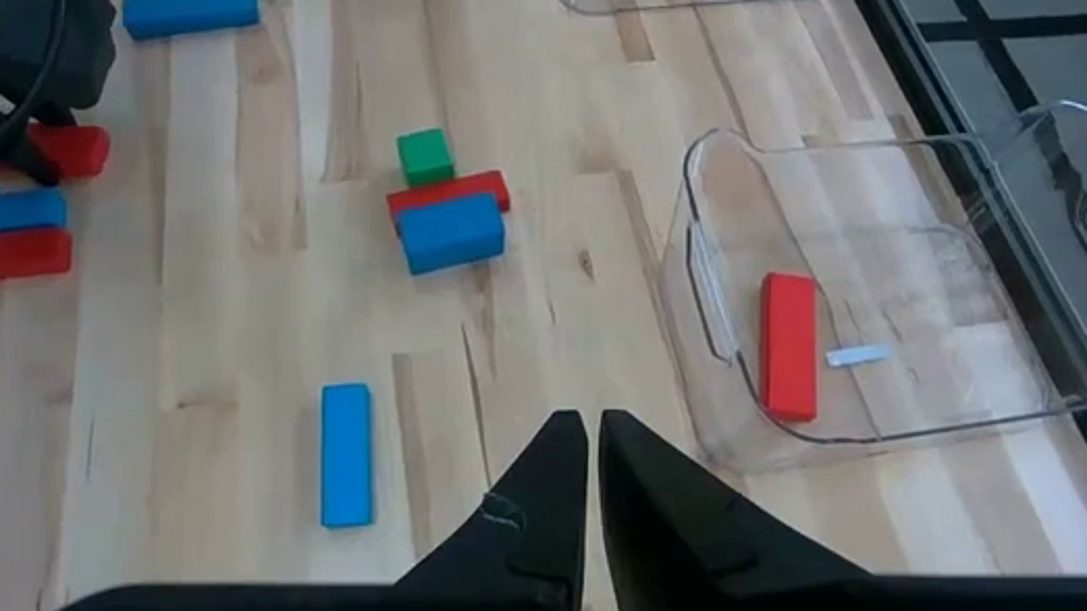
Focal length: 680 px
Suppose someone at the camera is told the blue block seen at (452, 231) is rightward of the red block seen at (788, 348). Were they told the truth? No
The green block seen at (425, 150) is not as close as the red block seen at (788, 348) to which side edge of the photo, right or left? Right
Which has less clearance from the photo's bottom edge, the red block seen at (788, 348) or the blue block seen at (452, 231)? The red block
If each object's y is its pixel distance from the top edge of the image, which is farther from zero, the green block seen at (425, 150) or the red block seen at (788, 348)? The red block
